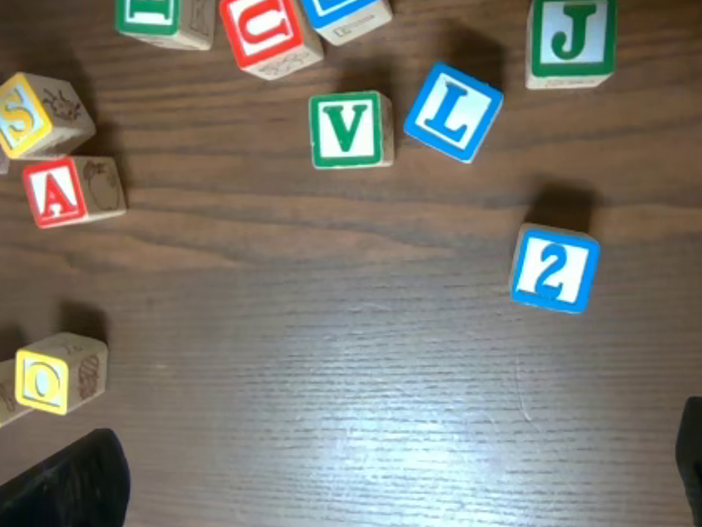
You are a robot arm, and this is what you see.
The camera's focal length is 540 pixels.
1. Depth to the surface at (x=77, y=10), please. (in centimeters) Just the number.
27.6
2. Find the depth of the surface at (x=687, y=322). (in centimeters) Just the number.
22.9
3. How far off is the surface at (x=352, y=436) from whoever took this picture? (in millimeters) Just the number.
277
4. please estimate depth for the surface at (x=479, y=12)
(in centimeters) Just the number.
23.0
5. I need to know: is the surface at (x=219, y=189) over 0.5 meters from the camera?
No
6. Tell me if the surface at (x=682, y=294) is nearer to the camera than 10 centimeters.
No
